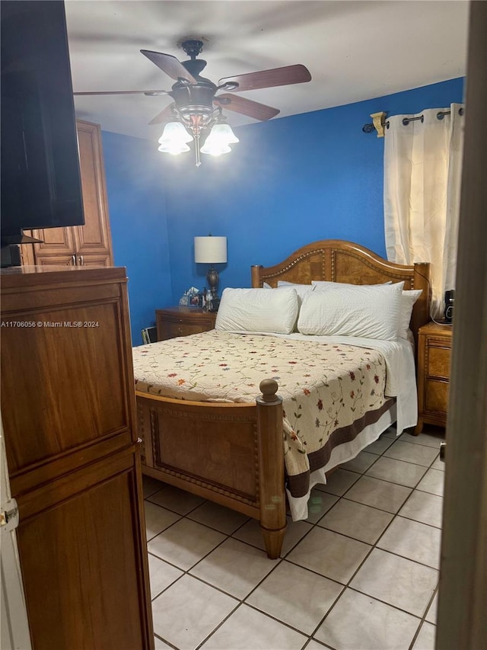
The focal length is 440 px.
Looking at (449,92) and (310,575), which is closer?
(310,575)

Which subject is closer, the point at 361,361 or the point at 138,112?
the point at 361,361

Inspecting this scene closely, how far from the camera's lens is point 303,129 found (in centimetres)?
377

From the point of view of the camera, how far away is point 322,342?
311 centimetres

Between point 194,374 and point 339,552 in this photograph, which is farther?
point 194,374

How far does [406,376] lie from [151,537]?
6.33 ft

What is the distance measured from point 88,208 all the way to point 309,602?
122 inches

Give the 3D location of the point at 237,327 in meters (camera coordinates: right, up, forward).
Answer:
(-0.05, -0.02, 3.62)

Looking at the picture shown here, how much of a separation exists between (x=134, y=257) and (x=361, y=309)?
2453mm

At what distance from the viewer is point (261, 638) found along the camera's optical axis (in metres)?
1.52

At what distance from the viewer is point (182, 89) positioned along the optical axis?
2.24 metres

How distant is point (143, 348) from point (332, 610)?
2019 mm

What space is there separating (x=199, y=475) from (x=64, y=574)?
1.21 metres

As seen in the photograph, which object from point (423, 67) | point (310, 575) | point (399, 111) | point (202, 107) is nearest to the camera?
point (310, 575)

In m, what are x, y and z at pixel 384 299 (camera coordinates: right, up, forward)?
(0.99, 0.18, 3.06)

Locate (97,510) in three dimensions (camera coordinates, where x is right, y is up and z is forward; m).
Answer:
(-0.34, -0.44, 1.03)

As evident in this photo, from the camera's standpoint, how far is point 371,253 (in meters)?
3.54

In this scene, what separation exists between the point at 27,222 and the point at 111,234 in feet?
10.7

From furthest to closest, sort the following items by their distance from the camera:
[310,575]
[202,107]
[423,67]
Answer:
[423,67] → [202,107] → [310,575]

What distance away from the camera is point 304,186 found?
12.6ft

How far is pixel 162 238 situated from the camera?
4.76 metres

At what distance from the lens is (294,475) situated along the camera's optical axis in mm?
1891

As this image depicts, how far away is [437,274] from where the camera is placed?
3293mm
